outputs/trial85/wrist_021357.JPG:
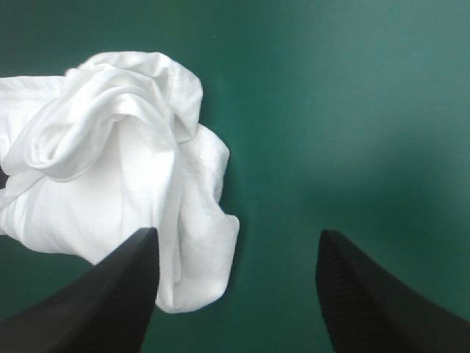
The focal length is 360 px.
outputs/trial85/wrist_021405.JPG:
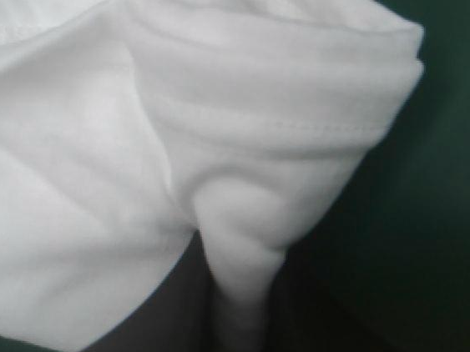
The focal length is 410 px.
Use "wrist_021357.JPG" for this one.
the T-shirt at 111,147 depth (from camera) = 19.6 cm
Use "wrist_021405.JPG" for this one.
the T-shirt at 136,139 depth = 12.7 cm
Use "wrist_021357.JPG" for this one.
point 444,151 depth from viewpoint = 17.8 cm
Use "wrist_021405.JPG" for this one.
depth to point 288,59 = 9.3 cm
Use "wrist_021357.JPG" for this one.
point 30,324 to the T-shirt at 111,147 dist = 13.7 cm
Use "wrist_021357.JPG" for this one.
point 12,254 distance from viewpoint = 32.2 cm
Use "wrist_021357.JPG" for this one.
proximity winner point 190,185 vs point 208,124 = Point 190,185
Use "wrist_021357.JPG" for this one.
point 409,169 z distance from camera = 18.5 cm
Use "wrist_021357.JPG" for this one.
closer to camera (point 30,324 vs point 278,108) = Point 30,324
